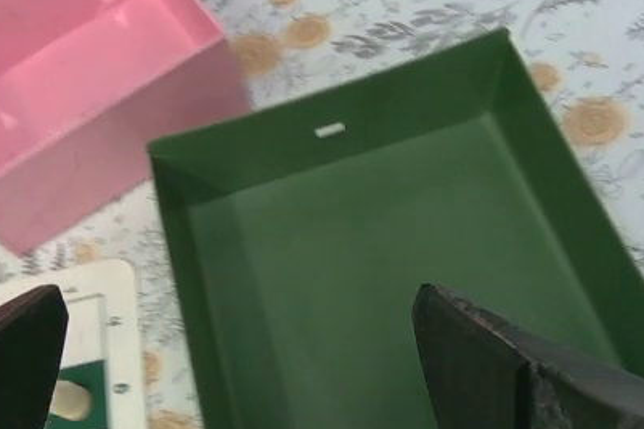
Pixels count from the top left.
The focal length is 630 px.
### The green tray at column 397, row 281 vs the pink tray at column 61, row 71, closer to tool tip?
Given the green tray at column 397, row 281 and the pink tray at column 61, row 71, the closer one to the gripper is the green tray.

